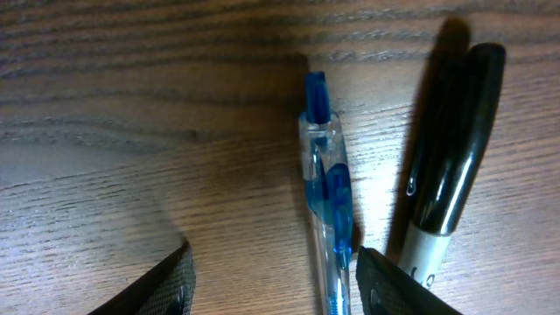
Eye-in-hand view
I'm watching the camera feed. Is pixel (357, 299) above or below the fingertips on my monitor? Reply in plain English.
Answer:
Pixel (357, 299) appears below the fingertips in the shot.
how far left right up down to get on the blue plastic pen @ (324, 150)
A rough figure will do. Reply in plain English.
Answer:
Needs 1 centimeter to the right and 4 centimeters up to point at the blue plastic pen.
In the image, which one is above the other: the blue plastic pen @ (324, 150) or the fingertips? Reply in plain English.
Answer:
The blue plastic pen @ (324, 150) appears above the fingertips in the image.
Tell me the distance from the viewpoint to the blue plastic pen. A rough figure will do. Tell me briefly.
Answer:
About 7 centimeters.
